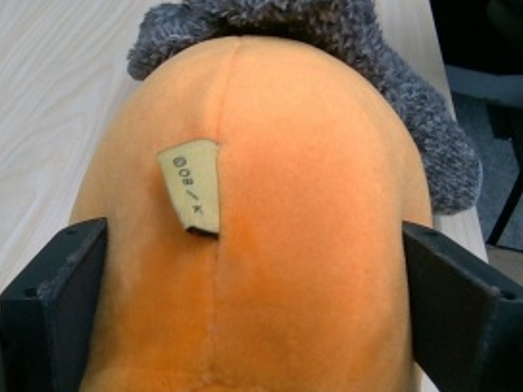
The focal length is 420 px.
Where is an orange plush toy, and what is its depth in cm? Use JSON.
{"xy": [254, 185], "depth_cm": 7.2}
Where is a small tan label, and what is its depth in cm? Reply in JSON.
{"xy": [189, 158], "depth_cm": 7.5}
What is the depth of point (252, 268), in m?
0.067
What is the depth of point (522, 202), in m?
1.094
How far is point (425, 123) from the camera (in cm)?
18.1
